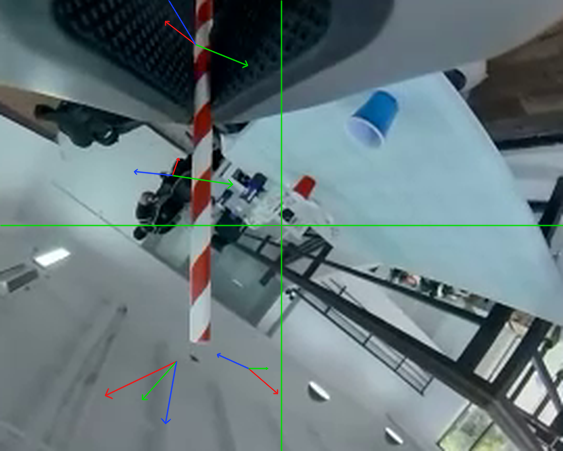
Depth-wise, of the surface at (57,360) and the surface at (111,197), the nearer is the surface at (57,360).
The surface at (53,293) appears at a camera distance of 4.27 m.
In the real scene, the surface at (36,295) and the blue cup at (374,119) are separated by 5.30 m, point to point.
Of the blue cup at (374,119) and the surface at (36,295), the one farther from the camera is the surface at (36,295).
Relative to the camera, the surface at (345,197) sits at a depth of 1.09 m.
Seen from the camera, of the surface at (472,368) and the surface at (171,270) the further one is the surface at (171,270).
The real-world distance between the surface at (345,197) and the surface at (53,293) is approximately 5.23 m.
